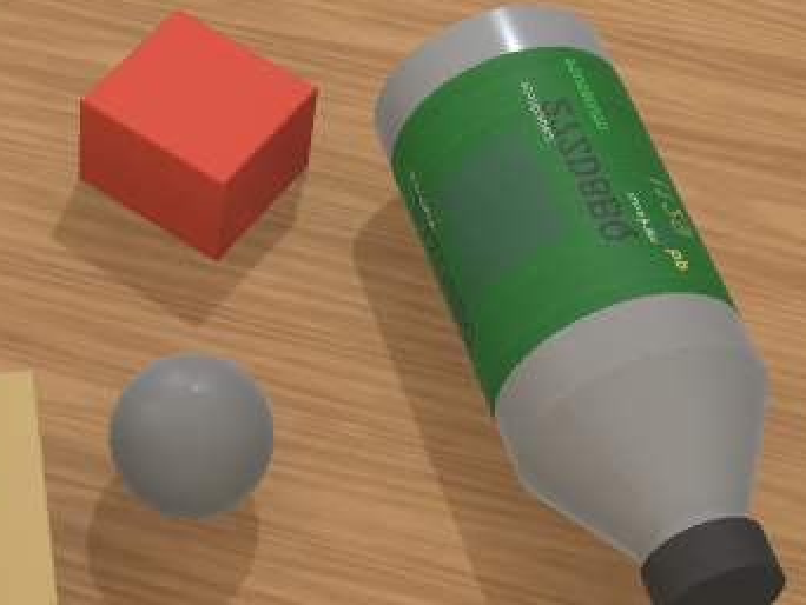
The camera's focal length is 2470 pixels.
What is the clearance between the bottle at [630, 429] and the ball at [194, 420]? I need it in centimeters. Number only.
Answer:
5.1
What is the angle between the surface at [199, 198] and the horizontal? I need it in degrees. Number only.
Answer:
90
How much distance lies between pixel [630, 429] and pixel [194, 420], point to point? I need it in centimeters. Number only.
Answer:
10.0
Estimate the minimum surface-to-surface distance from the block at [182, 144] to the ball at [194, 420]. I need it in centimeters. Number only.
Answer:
4.9
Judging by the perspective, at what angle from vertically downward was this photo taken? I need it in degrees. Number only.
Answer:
38
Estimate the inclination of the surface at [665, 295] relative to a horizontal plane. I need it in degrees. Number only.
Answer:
9
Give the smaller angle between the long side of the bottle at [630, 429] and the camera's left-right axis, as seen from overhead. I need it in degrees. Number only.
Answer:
72
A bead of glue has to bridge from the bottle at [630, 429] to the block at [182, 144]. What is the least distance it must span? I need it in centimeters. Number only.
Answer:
1.6
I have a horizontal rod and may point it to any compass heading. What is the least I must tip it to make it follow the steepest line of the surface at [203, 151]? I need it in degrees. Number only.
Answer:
0
